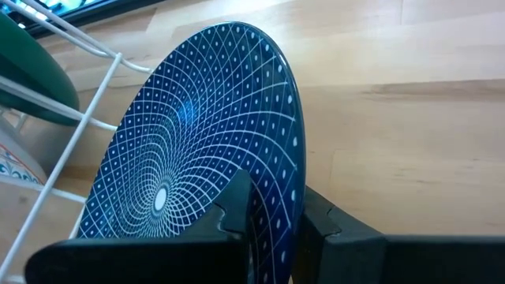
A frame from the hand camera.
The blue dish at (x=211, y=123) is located 0.05 m from the end effector's fingertips.
